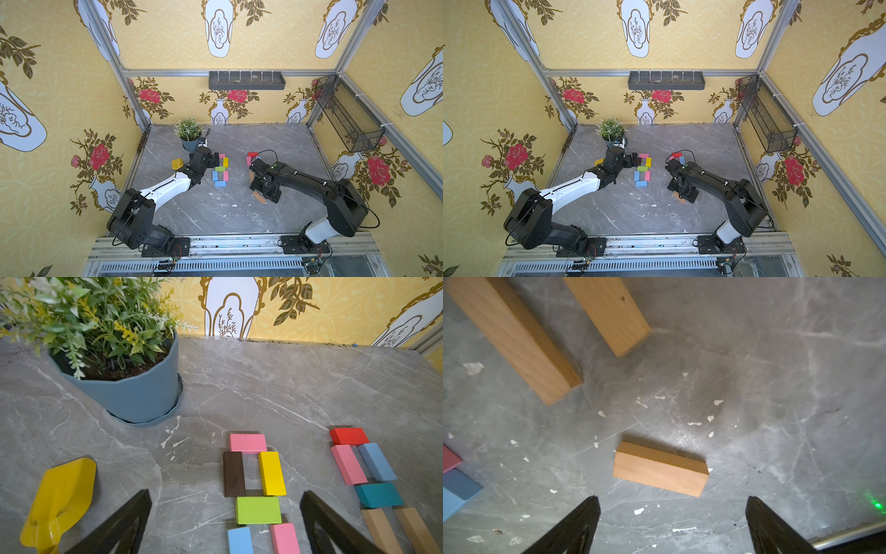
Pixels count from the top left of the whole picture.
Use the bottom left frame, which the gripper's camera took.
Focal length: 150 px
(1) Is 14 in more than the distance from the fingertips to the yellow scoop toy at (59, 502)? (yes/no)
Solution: Yes
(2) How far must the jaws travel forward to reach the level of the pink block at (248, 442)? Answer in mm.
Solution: Around 145 mm forward.
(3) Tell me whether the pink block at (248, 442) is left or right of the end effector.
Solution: Right for the pink block at (248, 442).
